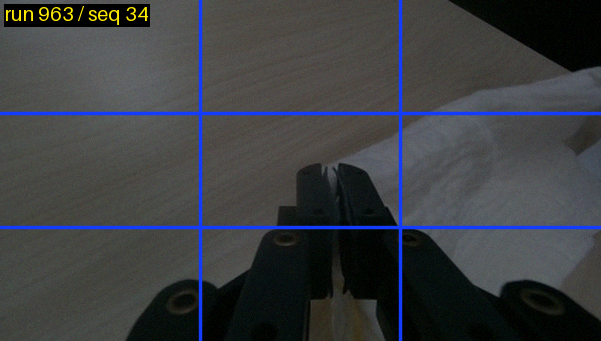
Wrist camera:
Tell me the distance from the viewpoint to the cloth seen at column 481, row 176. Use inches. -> The depth of the cloth seen at column 481, row 176 is 8.3 inches.
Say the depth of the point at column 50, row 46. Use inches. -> From the look of it, the point at column 50, row 46 is 8.1 inches from the camera.
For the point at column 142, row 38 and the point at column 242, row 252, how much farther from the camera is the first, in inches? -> The point at column 142, row 38 is more remote from the camera than the point at column 242, row 252 by 3.3 inches.
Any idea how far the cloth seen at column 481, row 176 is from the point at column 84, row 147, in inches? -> From the cloth seen at column 481, row 176 to the point at column 84, row 147 it is 9.7 inches.
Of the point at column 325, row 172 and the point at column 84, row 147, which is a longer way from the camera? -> Between the point at column 325, row 172 and the point at column 84, row 147, the one lying at greater depth is the point at column 84, row 147.
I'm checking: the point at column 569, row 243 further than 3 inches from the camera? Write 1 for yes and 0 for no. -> 1
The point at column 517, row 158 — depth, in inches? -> Looking through the camera, the point at column 517, row 158 is about 9.0 inches away.
